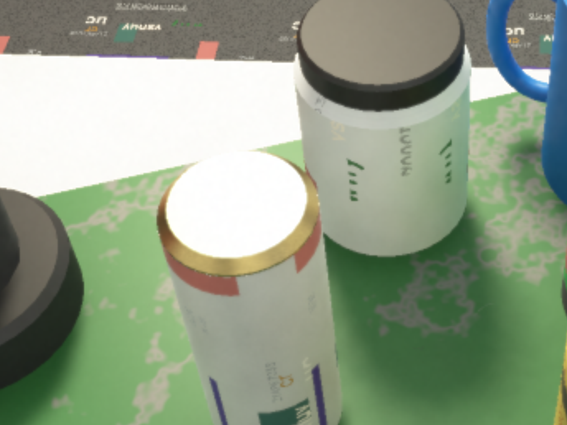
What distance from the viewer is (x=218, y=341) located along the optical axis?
387 millimetres

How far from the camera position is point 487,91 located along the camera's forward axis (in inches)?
22.81

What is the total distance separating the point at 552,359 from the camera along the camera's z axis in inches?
18.56

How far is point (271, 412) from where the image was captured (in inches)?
16.49

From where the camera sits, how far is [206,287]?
0.363 m
